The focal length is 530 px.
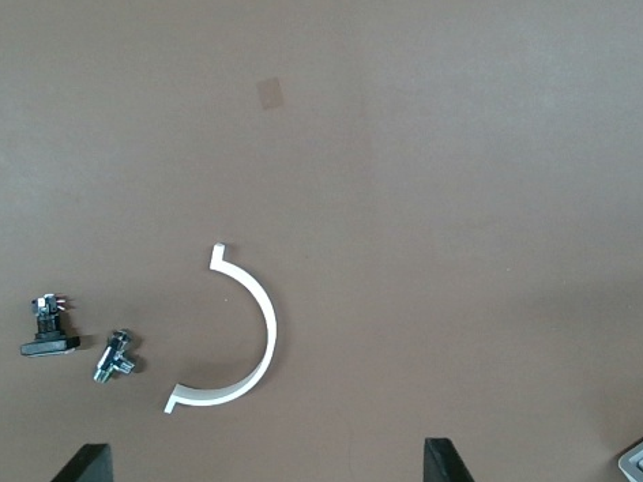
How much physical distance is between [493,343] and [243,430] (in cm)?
29.8

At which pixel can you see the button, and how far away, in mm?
(51,328), 563 mm

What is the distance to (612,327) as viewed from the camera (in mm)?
586

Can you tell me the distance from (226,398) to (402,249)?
9.89 inches

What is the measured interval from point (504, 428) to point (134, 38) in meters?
0.586

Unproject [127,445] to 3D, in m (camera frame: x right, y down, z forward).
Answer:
(-0.224, 0.236, 0.593)

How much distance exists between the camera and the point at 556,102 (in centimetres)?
55.9

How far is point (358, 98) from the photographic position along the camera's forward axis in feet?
1.824

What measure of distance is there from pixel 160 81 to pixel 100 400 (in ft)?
1.187

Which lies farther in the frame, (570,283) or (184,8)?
(570,283)

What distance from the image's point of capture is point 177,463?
1.957 feet

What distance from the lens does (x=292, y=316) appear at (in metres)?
0.580

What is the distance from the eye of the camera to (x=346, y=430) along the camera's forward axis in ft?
1.953

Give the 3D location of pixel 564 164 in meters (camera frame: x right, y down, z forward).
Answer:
(0.257, -0.081, 0.566)

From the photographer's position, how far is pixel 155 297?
22.64 inches

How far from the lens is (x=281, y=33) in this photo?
1.797 feet

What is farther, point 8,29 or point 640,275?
point 640,275
